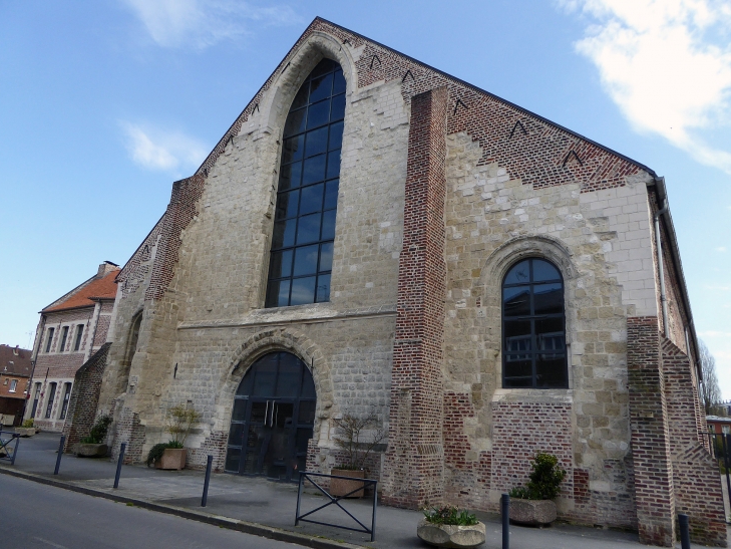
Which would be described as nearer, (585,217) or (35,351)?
(585,217)

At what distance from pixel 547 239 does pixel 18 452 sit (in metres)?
16.1

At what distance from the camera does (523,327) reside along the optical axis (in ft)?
34.5

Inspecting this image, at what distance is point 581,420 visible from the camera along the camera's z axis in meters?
9.29

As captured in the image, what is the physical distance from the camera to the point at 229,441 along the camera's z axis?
1378cm

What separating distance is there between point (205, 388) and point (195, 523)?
23.3 feet

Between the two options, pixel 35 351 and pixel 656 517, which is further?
pixel 35 351

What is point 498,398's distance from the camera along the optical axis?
33.4 feet

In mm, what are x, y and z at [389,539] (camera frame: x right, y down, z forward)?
(320, 3517, 6969)

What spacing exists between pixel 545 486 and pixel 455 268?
4.62m

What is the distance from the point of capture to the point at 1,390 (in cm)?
4179

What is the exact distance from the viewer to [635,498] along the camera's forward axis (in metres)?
8.36

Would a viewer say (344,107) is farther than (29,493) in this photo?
Yes

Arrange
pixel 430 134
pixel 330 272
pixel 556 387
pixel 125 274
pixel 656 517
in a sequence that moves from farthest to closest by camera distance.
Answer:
1. pixel 125 274
2. pixel 330 272
3. pixel 430 134
4. pixel 556 387
5. pixel 656 517

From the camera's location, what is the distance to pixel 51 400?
27.8 metres

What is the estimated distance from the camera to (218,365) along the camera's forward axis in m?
14.5

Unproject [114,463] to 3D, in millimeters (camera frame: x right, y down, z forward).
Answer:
(-6795, 5109, 14213)

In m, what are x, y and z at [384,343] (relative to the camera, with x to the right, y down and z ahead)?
(0.42, 1.54, 11.68)

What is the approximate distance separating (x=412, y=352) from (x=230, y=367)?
612 centimetres

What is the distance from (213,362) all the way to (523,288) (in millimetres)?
8767

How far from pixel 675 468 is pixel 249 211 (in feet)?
40.4

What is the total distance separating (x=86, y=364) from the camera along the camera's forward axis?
58.0 feet

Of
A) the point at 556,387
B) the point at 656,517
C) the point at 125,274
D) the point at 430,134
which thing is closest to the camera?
the point at 656,517
